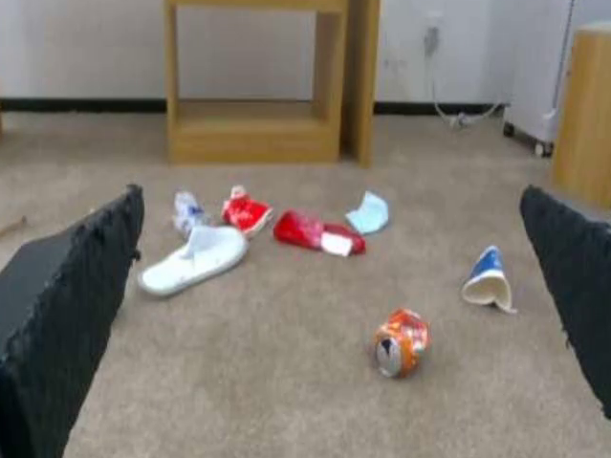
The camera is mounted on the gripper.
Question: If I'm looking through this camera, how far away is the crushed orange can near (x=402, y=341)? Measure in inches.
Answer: roughly 29.8 inches

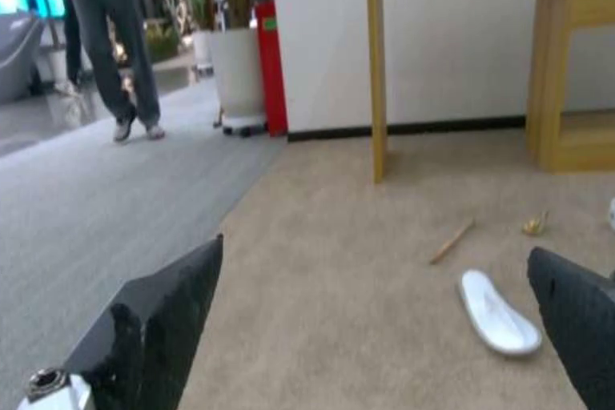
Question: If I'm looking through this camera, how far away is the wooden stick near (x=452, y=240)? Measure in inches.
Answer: roughly 43.8 inches

